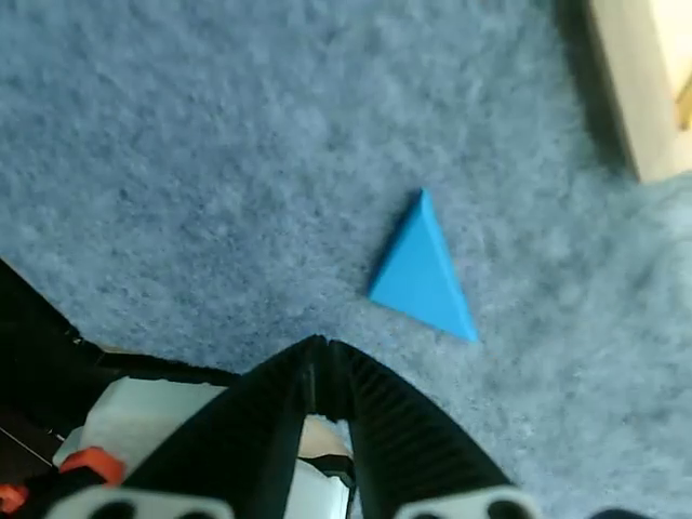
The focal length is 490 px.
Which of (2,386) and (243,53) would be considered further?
(2,386)

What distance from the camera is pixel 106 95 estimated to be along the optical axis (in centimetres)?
11.7

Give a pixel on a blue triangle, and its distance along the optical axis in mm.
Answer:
[424, 271], 133 mm

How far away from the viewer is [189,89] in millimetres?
114

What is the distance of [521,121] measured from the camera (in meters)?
0.110

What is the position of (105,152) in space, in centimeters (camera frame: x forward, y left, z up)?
(12.5, 6.5, 2.7)

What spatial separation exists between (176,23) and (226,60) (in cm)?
1.2

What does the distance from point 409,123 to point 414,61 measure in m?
0.014

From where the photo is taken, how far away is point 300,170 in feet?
0.400

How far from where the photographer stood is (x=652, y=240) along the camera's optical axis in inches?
4.84

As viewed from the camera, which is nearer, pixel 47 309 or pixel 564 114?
pixel 564 114

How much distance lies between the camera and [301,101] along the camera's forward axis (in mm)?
113

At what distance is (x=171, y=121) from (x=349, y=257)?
0.057 m

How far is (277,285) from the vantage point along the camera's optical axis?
143mm

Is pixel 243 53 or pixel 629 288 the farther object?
pixel 629 288

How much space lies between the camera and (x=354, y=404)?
4.16 inches

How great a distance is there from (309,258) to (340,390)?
0.039m

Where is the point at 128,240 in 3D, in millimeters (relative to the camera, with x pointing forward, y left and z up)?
(139, 66, 5)
